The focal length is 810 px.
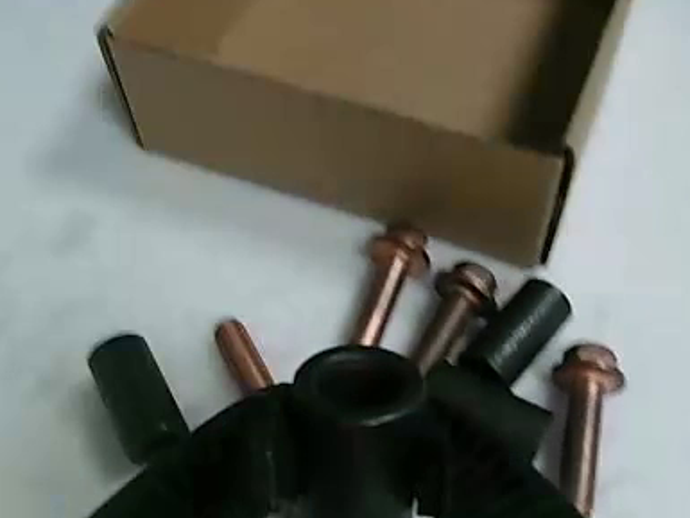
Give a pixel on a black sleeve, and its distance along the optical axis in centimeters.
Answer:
(353, 472), 12.5 centimeters

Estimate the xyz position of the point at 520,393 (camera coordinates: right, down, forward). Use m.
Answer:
(0.052, 0.040, 0.234)

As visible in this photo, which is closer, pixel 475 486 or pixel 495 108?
pixel 475 486

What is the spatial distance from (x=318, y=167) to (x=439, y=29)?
9.9cm

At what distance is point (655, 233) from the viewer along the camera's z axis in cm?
26.8

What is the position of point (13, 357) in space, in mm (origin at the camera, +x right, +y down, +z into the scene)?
(-100, 30, 249)

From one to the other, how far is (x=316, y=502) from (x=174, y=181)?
18.0cm

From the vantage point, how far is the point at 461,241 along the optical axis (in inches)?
10.40

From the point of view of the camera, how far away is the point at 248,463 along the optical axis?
0.115 metres

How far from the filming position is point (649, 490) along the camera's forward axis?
0.710 ft

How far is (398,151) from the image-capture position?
243mm

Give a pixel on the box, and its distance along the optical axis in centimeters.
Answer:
[384,25], 32.8 centimeters

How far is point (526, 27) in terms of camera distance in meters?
0.324

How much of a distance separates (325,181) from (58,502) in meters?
0.125

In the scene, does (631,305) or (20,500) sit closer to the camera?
(20,500)

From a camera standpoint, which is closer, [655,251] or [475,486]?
[475,486]

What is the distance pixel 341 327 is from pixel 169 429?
0.205 ft

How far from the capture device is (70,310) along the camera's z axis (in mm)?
258

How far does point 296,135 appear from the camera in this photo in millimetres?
256
